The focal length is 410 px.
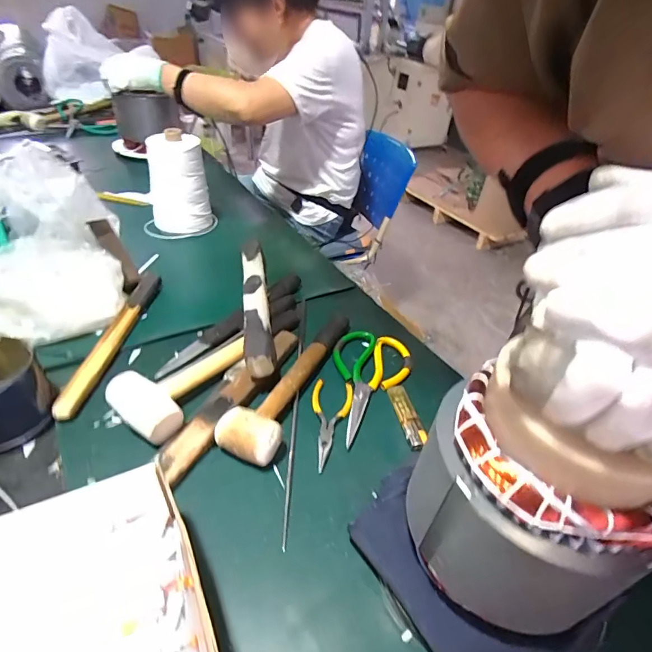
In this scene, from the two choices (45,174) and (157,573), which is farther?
(45,174)

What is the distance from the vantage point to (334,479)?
0.419 meters

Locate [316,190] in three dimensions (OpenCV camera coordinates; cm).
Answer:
(-3.0, -41.2, 125.4)

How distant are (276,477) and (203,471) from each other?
0.240 feet

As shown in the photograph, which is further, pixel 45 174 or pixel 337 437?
pixel 45 174

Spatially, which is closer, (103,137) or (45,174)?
(45,174)

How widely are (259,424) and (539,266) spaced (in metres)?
0.296

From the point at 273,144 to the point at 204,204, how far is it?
539 millimetres

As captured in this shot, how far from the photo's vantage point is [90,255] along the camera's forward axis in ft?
1.946

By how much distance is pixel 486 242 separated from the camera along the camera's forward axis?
260.7 cm

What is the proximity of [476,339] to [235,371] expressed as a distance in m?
1.411

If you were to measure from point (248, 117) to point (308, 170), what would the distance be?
0.286 meters

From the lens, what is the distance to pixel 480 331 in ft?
5.748

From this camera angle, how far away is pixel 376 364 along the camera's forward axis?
552mm

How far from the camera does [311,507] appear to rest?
1.296 ft

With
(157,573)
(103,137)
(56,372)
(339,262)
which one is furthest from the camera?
(339,262)

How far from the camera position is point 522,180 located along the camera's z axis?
12.21 inches

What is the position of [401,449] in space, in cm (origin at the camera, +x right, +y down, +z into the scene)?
(8.3, 13.5, 45.2)

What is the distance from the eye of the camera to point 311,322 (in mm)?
635

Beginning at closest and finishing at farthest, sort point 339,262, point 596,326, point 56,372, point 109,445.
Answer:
point 596,326 → point 109,445 → point 56,372 → point 339,262

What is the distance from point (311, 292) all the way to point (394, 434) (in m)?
0.276

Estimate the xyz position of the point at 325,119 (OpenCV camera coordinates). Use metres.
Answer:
(-0.001, -0.552, 1.102)

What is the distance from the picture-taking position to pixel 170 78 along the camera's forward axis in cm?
96.2
